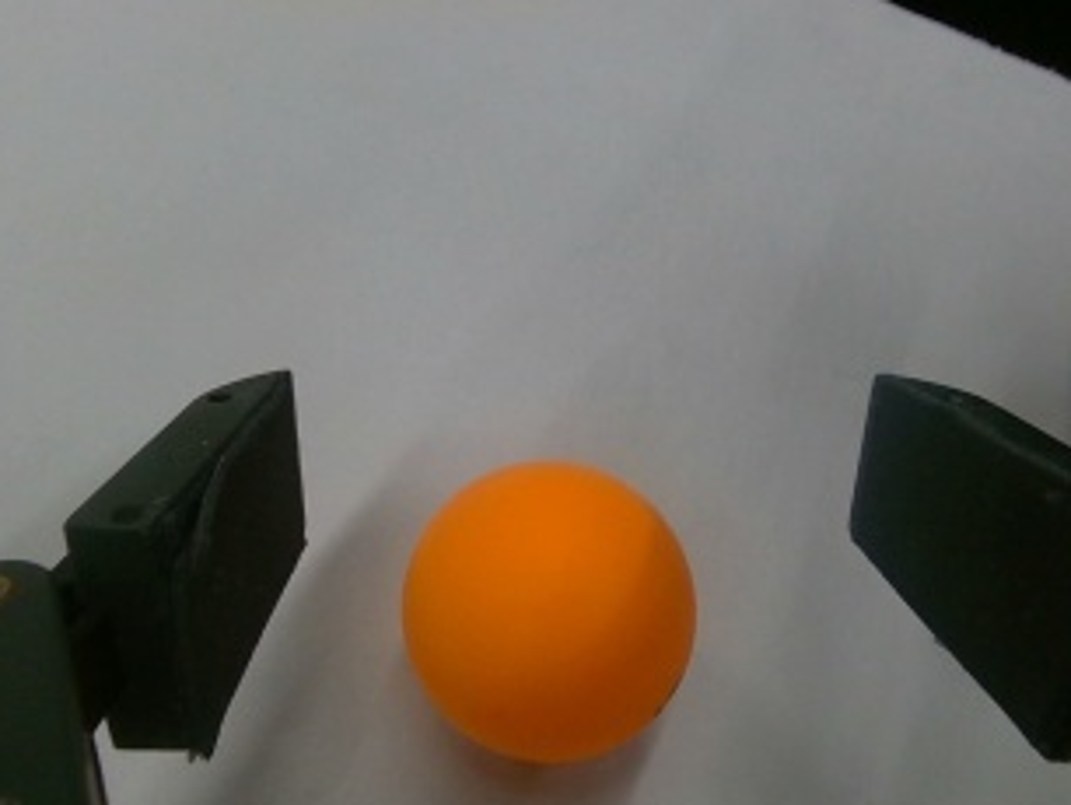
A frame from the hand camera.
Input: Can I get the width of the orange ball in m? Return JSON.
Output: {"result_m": 0.039}
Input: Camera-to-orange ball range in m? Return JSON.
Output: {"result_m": 0.091}
